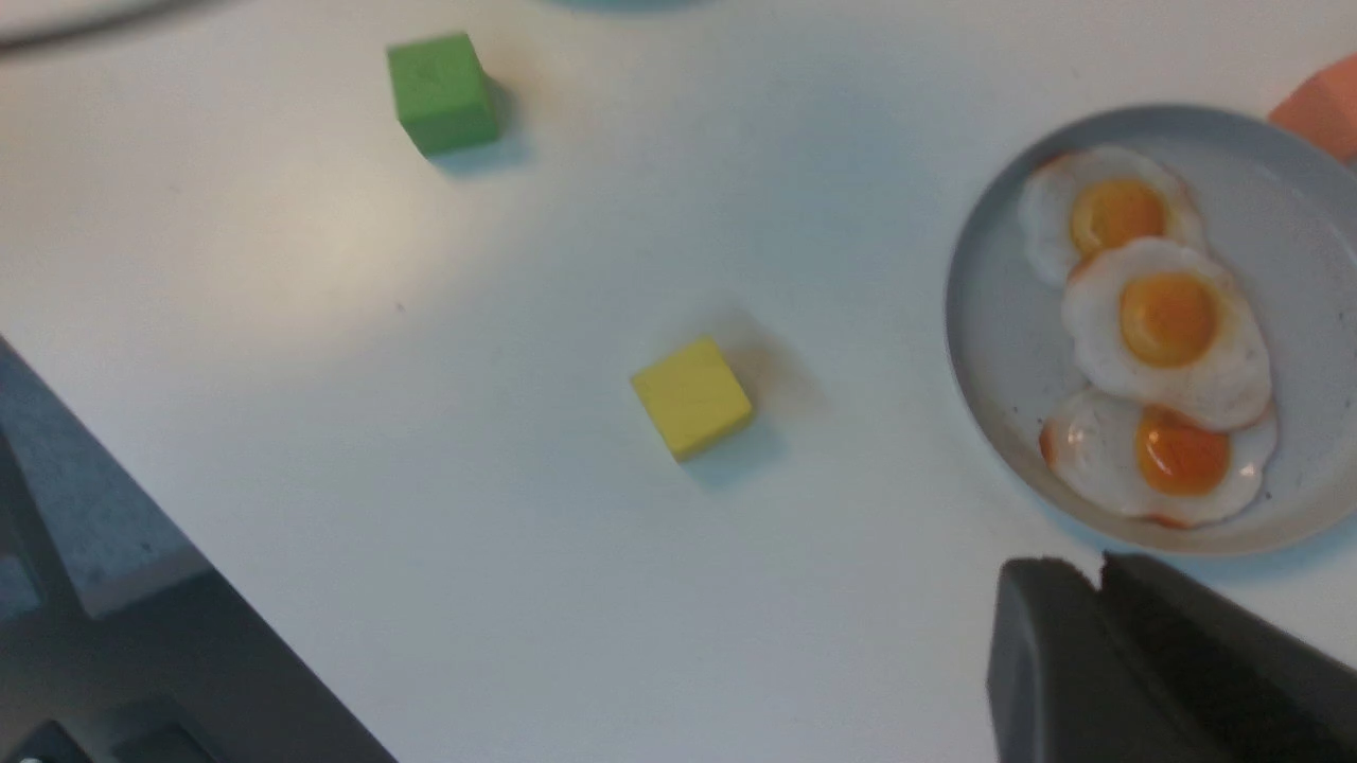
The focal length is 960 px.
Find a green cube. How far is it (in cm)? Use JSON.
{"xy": [445, 109], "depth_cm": 39.3}
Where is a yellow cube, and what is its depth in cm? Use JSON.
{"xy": [690, 393], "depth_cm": 35.8}
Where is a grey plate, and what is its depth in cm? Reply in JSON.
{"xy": [1274, 192], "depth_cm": 39.8}
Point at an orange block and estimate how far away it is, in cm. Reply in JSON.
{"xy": [1317, 112], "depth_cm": 38.6}
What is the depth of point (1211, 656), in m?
0.088
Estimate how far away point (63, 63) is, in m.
0.440
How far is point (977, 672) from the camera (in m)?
0.368
